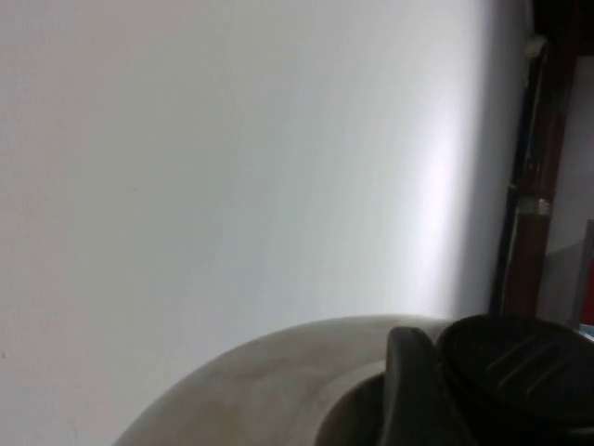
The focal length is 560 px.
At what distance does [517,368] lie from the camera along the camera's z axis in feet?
0.320

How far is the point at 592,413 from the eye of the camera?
89mm

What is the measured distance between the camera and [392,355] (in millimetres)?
100

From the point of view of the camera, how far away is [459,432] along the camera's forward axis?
0.244 ft

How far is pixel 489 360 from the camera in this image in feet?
0.325
